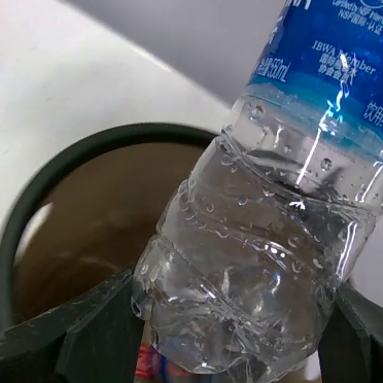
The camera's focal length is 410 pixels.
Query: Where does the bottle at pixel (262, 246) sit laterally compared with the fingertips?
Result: Probably 11 mm right.
